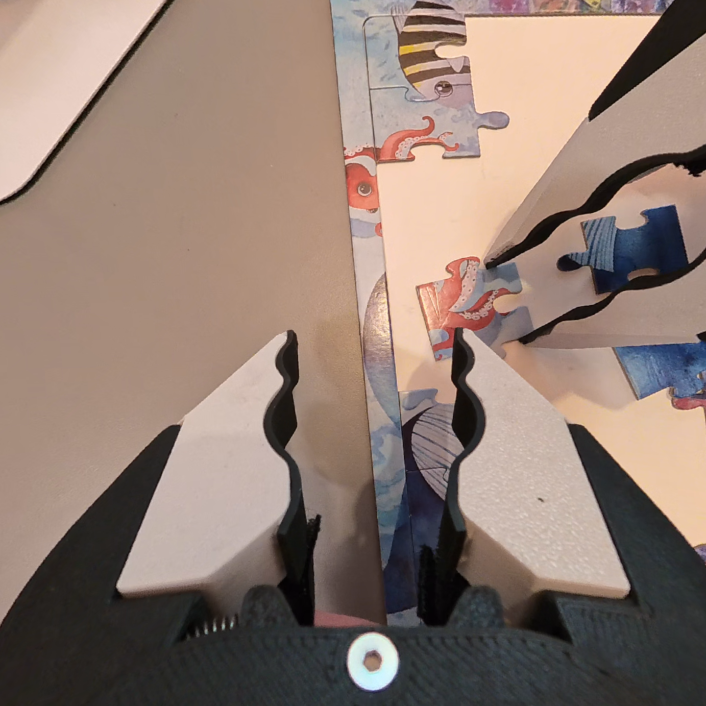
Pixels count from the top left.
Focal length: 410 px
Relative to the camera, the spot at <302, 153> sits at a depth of 19cm.
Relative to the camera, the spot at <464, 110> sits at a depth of 19cm.
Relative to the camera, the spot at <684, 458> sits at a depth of 17cm.
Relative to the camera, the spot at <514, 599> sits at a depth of 6cm.
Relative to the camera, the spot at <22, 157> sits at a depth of 18cm.
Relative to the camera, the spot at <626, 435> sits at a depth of 18cm.
